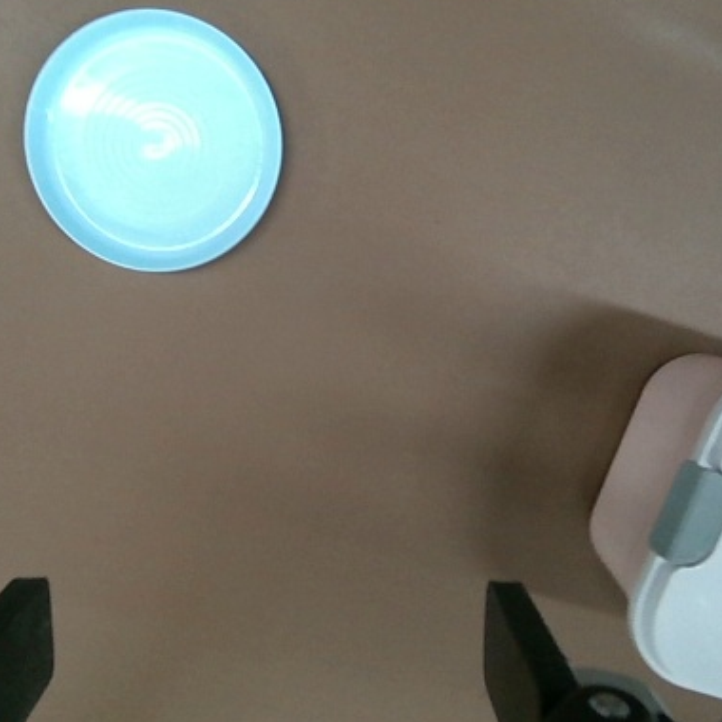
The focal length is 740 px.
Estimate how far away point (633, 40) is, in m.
0.555
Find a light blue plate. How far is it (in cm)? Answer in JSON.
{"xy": [152, 132], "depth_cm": 54.2}
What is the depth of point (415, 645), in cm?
64.4
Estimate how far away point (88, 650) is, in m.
0.627
